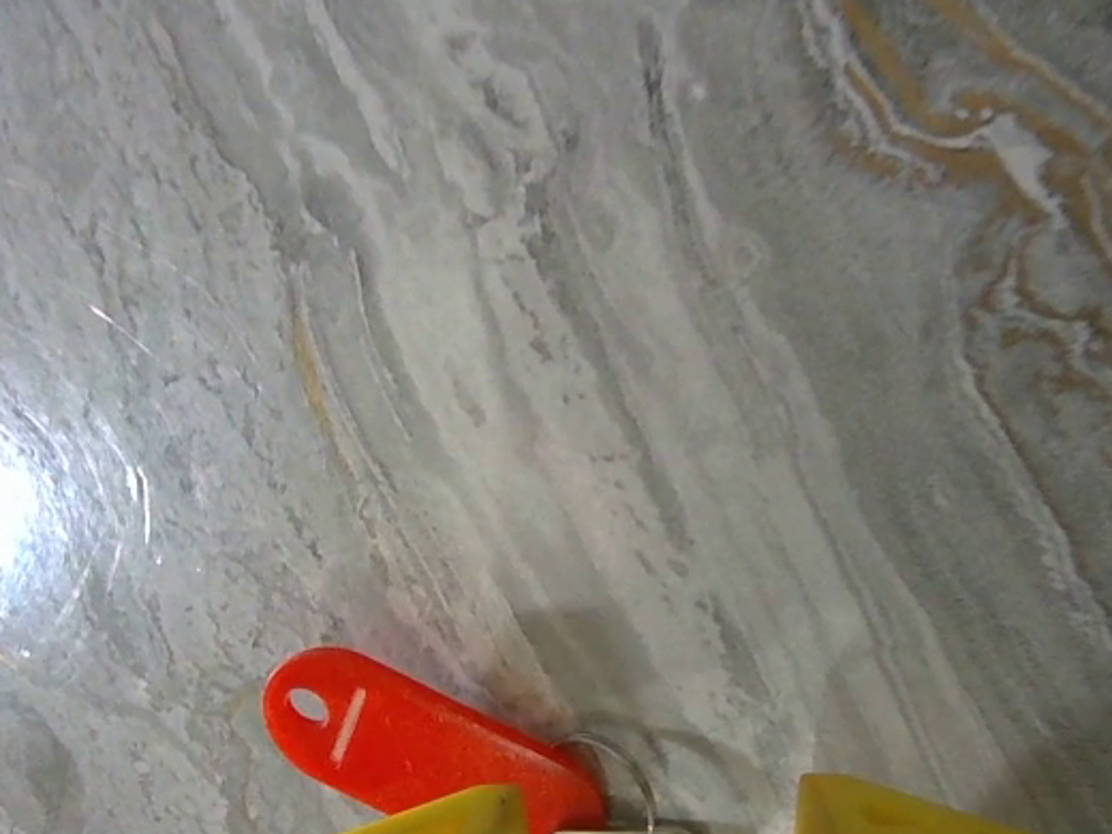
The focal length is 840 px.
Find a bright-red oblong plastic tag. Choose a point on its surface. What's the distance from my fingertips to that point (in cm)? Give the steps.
Where the fingertips would meet: at (662, 819), depth ~ 9.3 cm
Bright-red oblong plastic tag: at (426, 747), depth ~ 11.0 cm
Ahead = object depth - fingertip depth = 11.0 - 9.3 = 1.7 cm
Right of the fingertips ~ -3.1 cm
Down from the fingertips ~ -0.3 cm
Total distance = sqrt(ahead**2 + right**2 + down**2) = sqrt(1.7**2 + (-3.1)**2 + (-0.3)**2) = 3.5 cm
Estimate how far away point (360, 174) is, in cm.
10.0
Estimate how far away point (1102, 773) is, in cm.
8.8
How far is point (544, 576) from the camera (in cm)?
10.5
